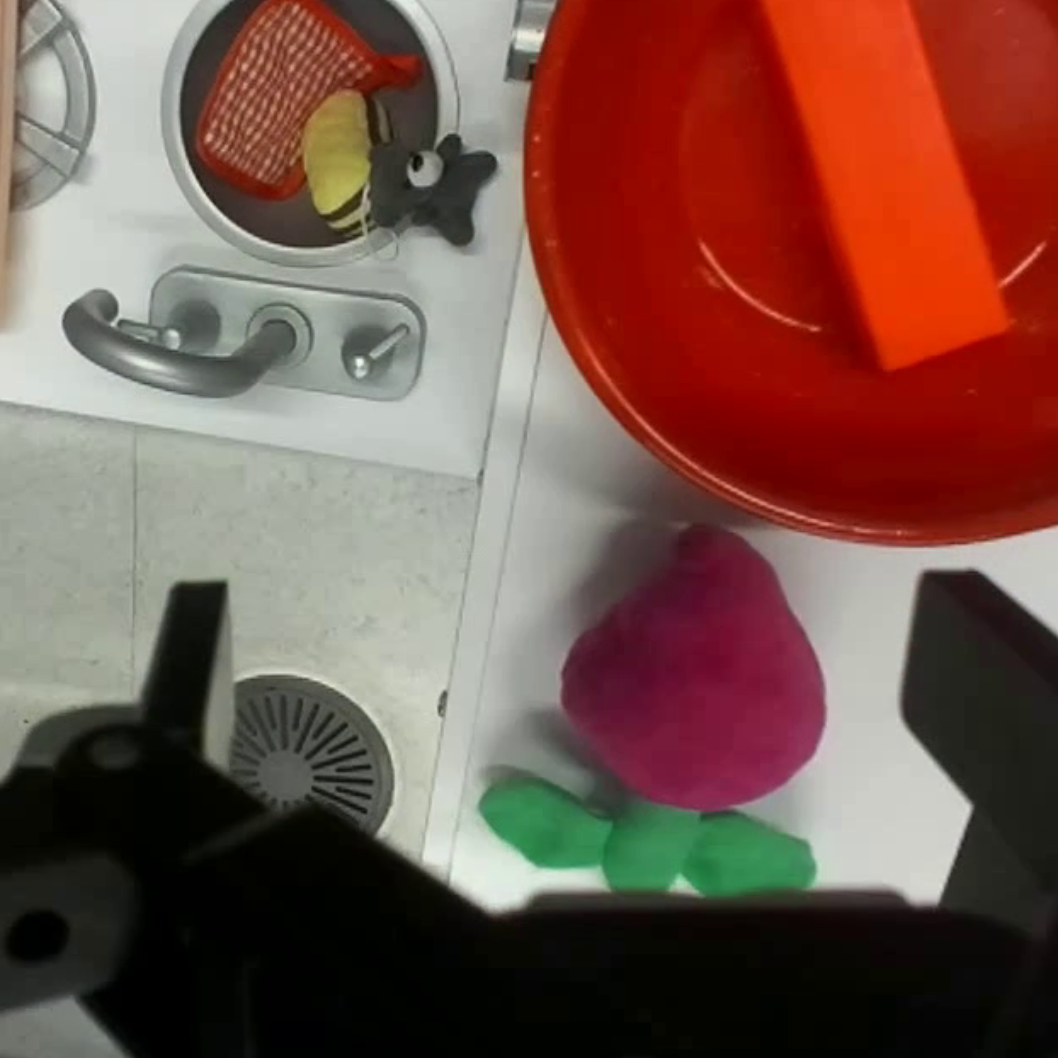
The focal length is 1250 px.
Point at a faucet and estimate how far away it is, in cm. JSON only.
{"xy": [191, 364], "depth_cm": 56.8}
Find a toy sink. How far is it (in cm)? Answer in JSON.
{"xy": [310, 227], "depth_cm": 70.3}
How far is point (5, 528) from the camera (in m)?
1.290
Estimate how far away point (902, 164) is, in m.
0.272
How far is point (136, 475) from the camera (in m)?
1.251
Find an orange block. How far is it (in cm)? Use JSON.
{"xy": [888, 153], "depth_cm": 27.2}
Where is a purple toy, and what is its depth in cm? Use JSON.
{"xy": [693, 671], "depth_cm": 29.1}
